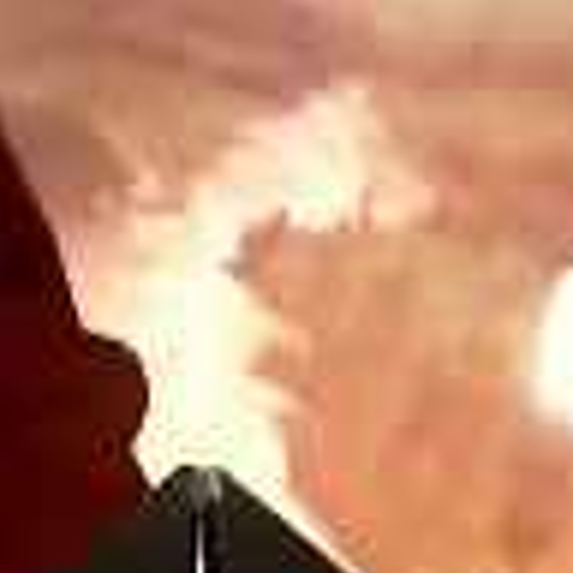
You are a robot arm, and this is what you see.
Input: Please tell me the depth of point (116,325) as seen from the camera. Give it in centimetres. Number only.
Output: 51.7
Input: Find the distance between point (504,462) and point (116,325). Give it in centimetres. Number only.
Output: 15.4
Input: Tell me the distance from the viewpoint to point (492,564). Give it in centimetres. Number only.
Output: 45.4
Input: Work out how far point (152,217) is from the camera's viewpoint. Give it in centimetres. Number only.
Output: 53.5
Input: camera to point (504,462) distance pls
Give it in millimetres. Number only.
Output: 468
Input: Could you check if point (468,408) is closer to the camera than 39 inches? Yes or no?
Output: Yes
